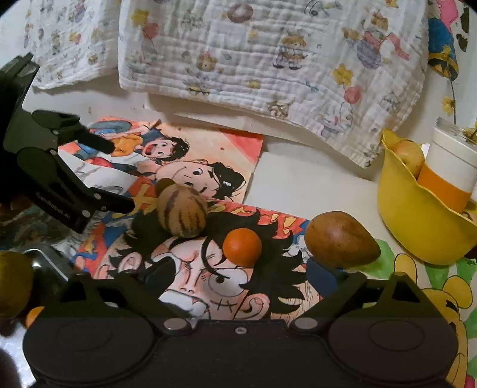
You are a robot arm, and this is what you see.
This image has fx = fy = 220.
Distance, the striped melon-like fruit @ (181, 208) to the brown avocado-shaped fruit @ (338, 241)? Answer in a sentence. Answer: The distance separating the striped melon-like fruit @ (181, 208) and the brown avocado-shaped fruit @ (338, 241) is roughly 0.140 m.
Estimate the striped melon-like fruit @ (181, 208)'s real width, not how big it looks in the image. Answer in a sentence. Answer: A grasp on the striped melon-like fruit @ (181, 208) requires a jaw opening of about 0.047 m.
